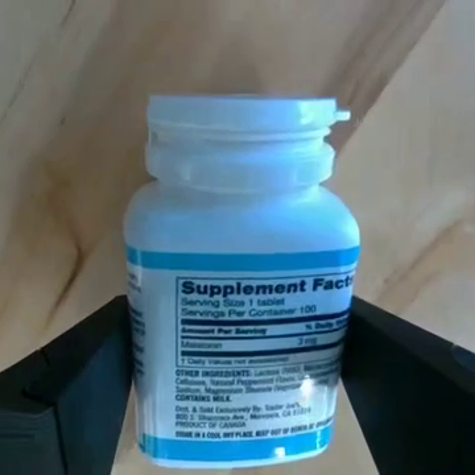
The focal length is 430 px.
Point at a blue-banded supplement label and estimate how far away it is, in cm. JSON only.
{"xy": [239, 310], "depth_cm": 8.1}
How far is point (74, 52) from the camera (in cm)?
10.2
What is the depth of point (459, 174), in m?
0.106
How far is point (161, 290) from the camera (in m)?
0.082
